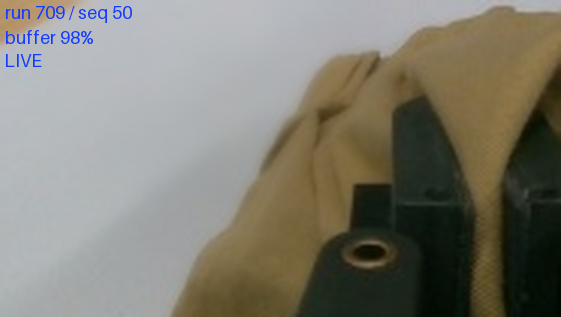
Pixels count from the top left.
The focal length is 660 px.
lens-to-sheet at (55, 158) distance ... 33.2 cm
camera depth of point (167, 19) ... 38.0 cm
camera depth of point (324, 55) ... 35.1 cm
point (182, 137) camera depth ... 33.2 cm
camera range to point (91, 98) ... 35.2 cm
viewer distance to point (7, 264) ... 30.4 cm
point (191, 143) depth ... 32.9 cm
